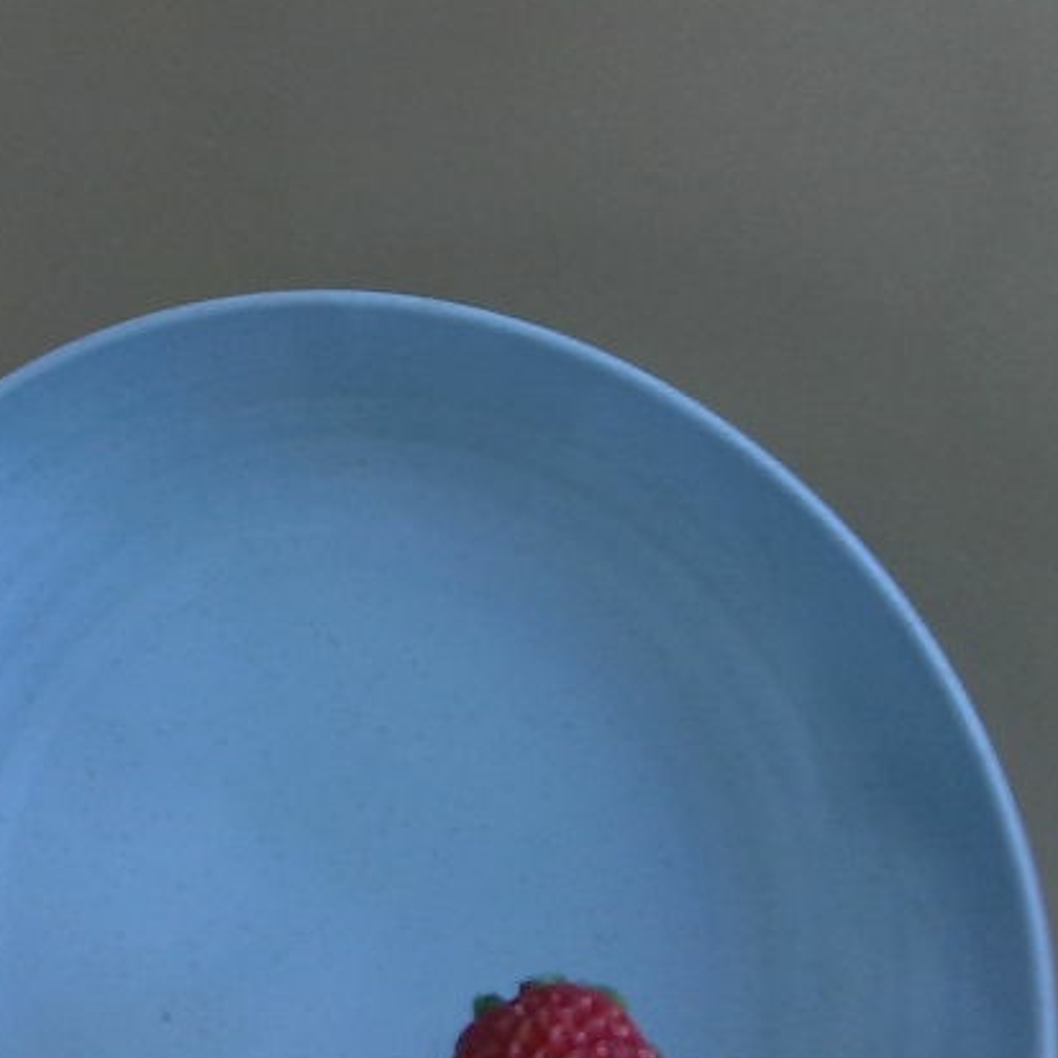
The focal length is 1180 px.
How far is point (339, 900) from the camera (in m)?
0.215
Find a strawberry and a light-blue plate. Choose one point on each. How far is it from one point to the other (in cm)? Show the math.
Strawberry: at (559, 1049), depth ≈ 13.0 cm
Light-blue plate: at (313, 667), depth ≈ 21.7 cm
Offset in the image plane ≈ 4.8 cm
Depth offset = 21.7 - 13.0 = 8.7 cm
Straight-line distance = √(offset in the image plane² + depth offset²) = √(4.8² + 8.7²) = 9.9 cm
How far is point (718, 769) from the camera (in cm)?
20.2
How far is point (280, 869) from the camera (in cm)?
21.7
